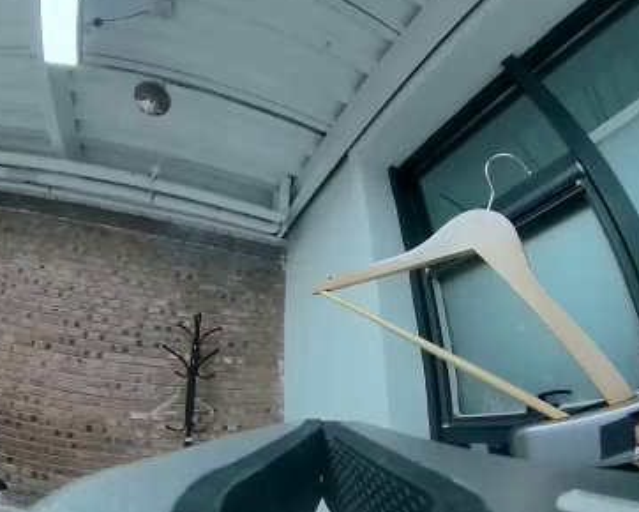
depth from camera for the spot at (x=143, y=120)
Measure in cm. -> 150.3
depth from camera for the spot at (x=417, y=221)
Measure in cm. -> 147.8
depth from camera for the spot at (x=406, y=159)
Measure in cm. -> 159.9
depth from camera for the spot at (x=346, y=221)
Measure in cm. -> 151.4
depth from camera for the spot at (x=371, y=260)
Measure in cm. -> 123.0
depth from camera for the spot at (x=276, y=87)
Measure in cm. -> 142.4
